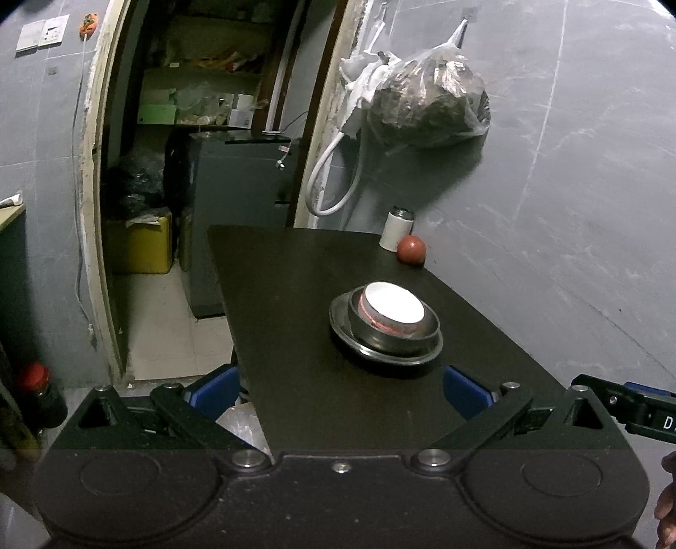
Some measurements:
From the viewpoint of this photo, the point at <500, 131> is 53.8 centimeters away.
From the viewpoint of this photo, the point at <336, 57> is 81.2 centimeters away.
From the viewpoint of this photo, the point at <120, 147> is 147.6 centimeters away.
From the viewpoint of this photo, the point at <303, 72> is 147.5 centimeters away.
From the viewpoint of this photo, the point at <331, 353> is 40.7 centimeters away.
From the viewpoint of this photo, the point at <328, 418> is 31.4 centimeters away.
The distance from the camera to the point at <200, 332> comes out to 141.9 centimeters.
